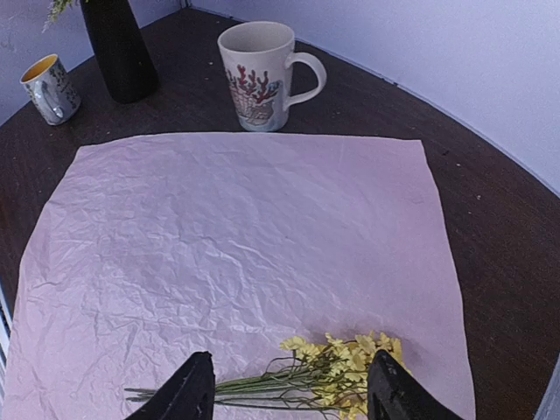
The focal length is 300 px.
Question: Determine the axial distance between the fingertips and the pink paper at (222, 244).
Answer: 217 mm

Question: How far to the left or right of where the gripper is pointing is the pink paper?
Answer: left by 71 mm

